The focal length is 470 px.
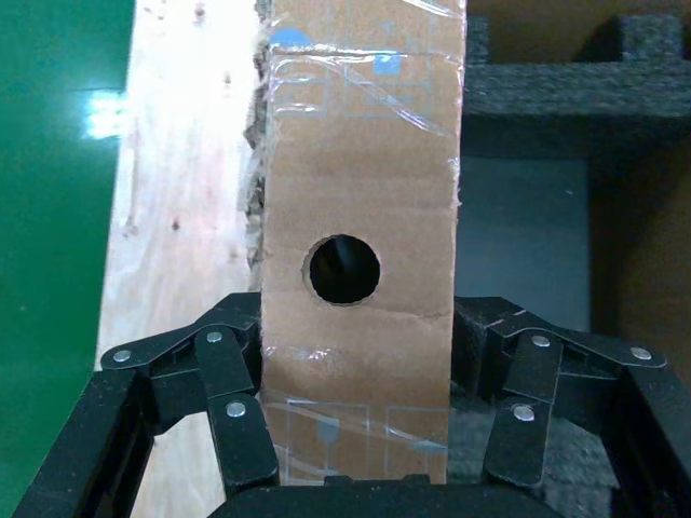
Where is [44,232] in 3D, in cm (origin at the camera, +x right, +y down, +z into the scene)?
(-28.4, -2.5, 42.7)

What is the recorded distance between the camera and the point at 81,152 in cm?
42.7

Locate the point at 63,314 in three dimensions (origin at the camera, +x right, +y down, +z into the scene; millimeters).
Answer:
(-263, 52, 421)

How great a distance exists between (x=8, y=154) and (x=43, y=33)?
0.122 metres

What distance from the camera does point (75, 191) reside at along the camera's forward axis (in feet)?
1.398

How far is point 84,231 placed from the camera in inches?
16.67

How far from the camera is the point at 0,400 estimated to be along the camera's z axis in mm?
423

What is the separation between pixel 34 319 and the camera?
16.68 inches

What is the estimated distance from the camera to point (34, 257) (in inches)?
16.80

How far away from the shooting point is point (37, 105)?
43.4cm

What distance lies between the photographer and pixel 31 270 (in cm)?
42.6

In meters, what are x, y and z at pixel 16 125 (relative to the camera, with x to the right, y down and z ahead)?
(-0.317, -0.129, 0.435)

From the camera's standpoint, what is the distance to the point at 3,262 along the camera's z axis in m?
0.429
